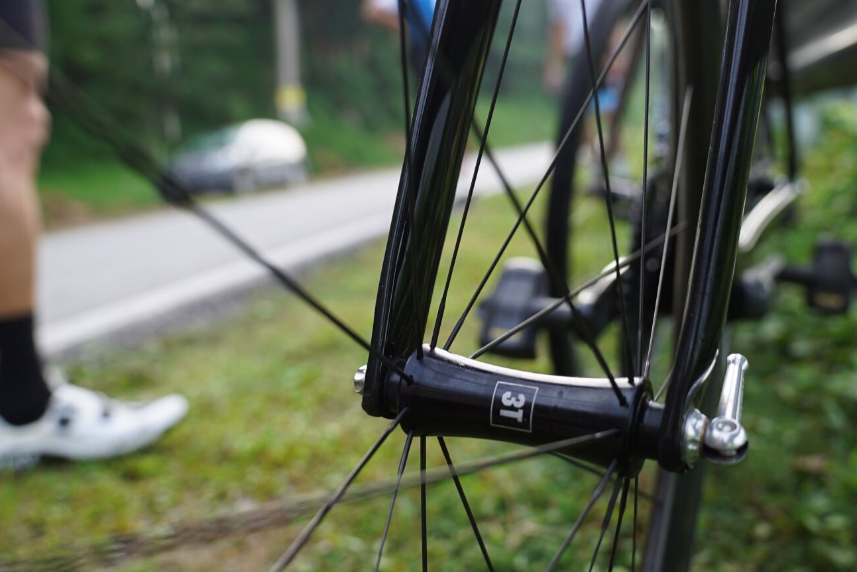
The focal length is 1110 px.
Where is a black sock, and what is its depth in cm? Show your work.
Pixel: (17, 370)
Endpoints: (8, 318), (27, 423)
Apparent size = √((27 - 8)² + (423 - 318)²) = 107 px
Real size ≈ 12.8 cm
Depth = focal length × real size / apparent size = 1110 × 12.8 / 107 = 132.8 cm
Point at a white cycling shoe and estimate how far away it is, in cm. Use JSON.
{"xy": [79, 429], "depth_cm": 135.0}
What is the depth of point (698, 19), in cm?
88.6
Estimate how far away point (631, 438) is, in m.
0.690
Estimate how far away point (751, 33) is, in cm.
71.0
